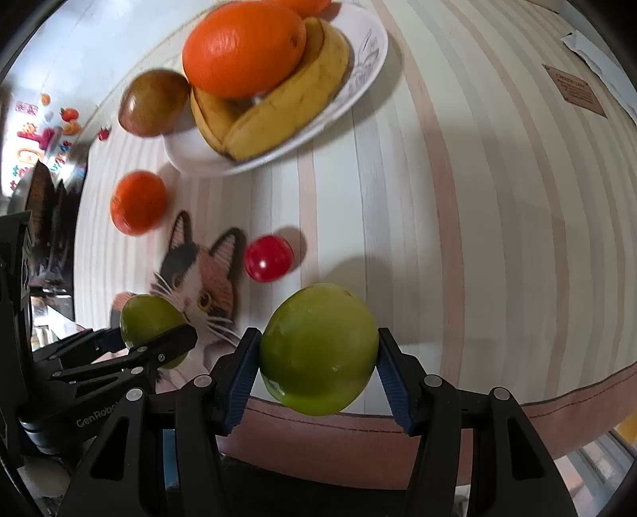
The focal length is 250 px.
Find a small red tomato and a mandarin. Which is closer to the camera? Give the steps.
Small red tomato: at (268, 257), depth ≈ 13.7 cm
Mandarin: at (140, 198), depth ≈ 16.7 cm
Compare the depths: 13.7 < 16.7
Closer: small red tomato
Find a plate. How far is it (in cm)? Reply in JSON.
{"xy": [186, 148], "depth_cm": 16.7}
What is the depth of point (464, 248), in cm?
12.0
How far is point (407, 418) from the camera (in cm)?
6.3
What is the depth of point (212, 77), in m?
0.10
